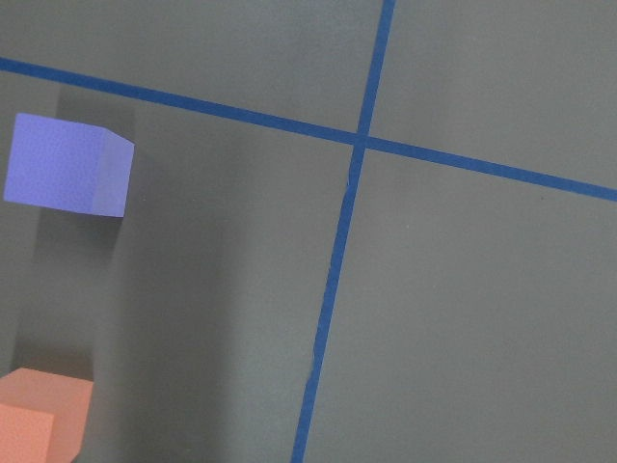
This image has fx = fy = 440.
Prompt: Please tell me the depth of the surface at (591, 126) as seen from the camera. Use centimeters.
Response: 38.6 cm

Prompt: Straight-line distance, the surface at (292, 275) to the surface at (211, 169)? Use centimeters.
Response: 11.2 cm

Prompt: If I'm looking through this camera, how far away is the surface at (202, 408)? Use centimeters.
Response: 37.4 cm

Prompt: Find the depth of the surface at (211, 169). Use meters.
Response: 0.371 m

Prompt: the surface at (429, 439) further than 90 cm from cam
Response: No

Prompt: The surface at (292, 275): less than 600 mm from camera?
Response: Yes

